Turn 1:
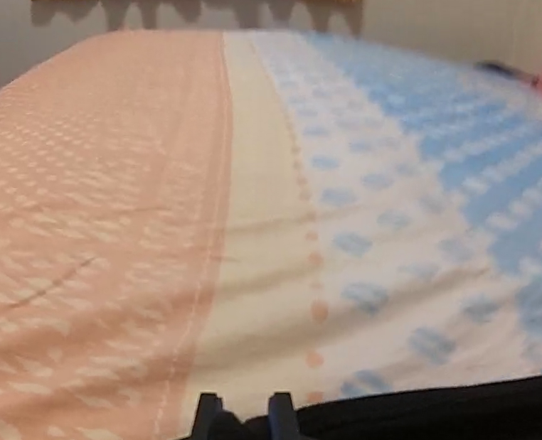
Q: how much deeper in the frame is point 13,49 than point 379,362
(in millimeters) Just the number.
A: 1629
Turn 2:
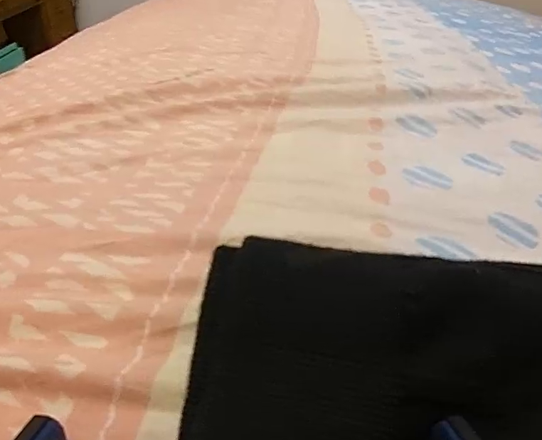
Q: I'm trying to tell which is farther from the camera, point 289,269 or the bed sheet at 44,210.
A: bed sheet at 44,210
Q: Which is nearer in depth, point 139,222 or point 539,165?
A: point 139,222
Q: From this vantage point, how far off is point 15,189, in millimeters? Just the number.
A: 206
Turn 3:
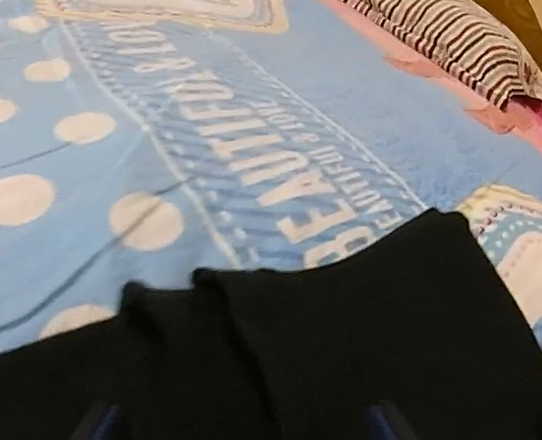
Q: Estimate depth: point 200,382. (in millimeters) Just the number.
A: 118
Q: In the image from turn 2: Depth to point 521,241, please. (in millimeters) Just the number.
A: 193
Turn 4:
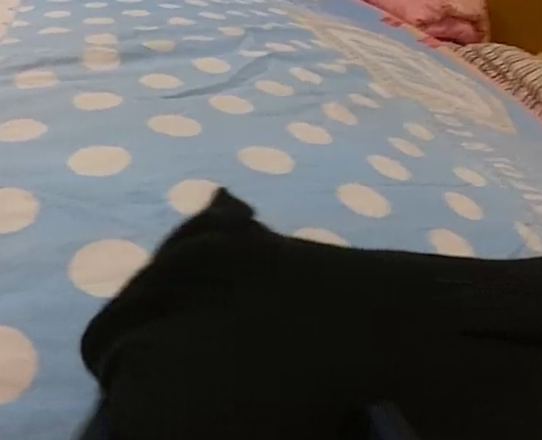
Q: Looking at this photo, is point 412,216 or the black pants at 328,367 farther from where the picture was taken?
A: point 412,216
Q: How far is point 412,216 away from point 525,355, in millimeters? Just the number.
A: 107
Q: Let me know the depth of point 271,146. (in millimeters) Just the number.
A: 258
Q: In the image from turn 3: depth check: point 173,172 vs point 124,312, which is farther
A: point 173,172
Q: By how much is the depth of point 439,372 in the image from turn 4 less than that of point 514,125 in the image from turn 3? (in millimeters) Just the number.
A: 358
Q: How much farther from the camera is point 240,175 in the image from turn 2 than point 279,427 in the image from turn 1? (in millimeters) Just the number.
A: 125
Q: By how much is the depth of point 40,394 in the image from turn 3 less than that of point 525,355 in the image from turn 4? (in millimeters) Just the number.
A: 59
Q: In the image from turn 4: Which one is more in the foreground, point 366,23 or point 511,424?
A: point 511,424
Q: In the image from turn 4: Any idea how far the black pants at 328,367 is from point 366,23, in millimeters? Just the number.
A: 837
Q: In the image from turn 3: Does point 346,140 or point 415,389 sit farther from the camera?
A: point 346,140
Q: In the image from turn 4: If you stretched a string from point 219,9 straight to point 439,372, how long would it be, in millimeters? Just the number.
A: 540
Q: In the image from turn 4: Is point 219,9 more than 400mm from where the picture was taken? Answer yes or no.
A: yes
